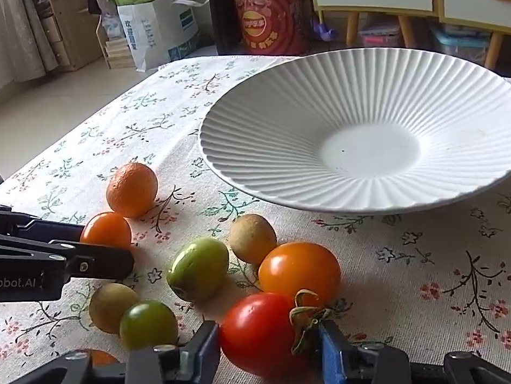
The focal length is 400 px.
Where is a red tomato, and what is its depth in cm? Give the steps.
Position in the image: (257, 334)
Edges: (250, 295), (269, 378)
Size in pixels = √((269 - 250)² + (378 - 295)²) = 85 px
Physical size ≈ 3.3 cm
Depth = focal length × physical size / size in pixels = 400 × 3.3 / 85 = 15.5 cm
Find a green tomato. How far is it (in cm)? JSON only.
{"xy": [149, 325], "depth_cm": 16.9}
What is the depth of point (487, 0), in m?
0.809
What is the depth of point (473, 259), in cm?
18.5
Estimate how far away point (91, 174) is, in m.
0.322
